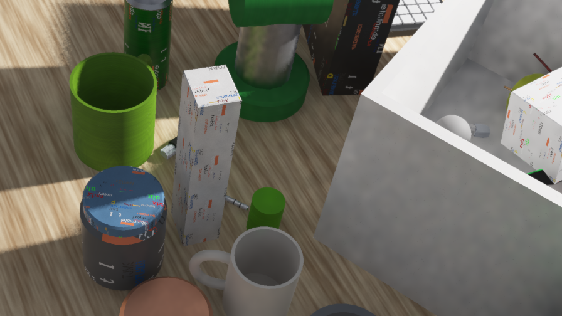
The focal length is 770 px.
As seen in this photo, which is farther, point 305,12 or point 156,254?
point 305,12

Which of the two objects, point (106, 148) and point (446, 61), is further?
point (446, 61)

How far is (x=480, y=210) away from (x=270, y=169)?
0.283m

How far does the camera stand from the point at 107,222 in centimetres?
67.2

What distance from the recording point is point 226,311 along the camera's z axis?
2.451 feet

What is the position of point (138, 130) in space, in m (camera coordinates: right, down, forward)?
(-0.148, -0.029, 0.804)

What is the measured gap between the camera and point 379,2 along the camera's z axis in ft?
2.830

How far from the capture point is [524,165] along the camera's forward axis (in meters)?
0.940

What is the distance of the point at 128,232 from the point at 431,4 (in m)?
0.615

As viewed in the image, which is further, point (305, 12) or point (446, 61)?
point (446, 61)

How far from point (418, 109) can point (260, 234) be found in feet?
0.928

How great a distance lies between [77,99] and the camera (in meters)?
0.771

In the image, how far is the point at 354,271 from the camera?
2.649ft

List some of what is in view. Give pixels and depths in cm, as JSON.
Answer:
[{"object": "jar", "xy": [123, 227], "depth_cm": 67.2}, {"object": "cylinder", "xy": [266, 209], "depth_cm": 78.0}, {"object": "box", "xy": [204, 152], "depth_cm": 68.5}, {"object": "mug", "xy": [259, 265], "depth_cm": 77.1}]

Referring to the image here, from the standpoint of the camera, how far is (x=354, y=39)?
0.901 metres

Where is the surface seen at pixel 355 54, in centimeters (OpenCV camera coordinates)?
(8.9, -12.3, 92.1)

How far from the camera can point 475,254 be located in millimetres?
702

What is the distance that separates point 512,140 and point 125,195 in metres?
0.396
